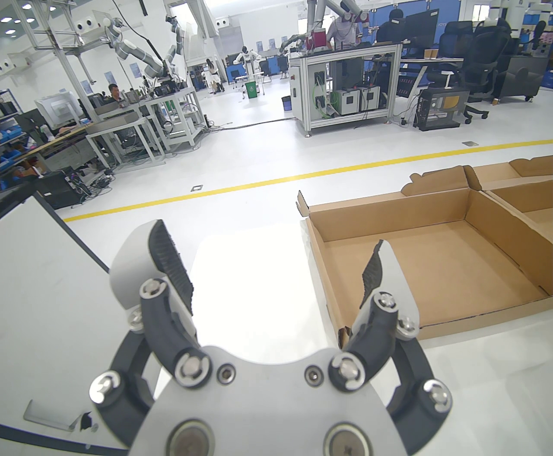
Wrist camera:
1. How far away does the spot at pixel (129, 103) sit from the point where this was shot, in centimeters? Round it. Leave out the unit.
314
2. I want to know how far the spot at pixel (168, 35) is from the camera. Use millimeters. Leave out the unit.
3584
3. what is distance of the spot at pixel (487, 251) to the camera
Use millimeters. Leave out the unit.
325
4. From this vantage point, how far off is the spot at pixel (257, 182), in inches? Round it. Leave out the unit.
84
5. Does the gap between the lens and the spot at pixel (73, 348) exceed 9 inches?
yes
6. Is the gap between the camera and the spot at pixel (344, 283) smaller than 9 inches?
no
